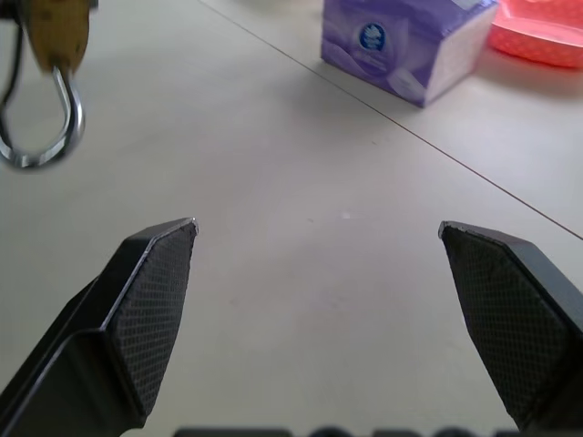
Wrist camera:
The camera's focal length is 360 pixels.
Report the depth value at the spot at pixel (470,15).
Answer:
That's 260 millimetres.
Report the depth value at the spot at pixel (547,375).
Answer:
That's 62 millimetres.
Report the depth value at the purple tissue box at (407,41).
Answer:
That's 271 millimetres.
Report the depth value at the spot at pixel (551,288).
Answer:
That's 63 millimetres.
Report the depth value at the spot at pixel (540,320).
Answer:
That's 63 millimetres.
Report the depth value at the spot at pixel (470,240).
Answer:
That's 85 millimetres.
